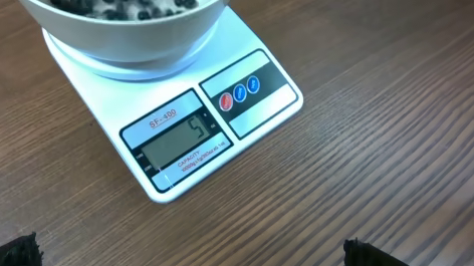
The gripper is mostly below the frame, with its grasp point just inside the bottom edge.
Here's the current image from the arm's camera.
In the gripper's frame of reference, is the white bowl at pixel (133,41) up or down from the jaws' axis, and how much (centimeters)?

It's 4.1 centimeters up in the gripper's frame.

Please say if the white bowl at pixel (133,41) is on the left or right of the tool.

Hmm, left.

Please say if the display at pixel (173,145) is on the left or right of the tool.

Hmm, left.

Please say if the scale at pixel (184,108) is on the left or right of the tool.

Hmm, left.

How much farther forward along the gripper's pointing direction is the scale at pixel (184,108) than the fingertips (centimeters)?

About 16.3 centimeters.

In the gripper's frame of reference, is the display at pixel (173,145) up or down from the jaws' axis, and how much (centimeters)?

Go 3.6 centimeters down.

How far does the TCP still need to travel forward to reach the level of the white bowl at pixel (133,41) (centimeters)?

12.3 centimeters or so.

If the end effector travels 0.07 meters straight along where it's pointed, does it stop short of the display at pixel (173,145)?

Yep

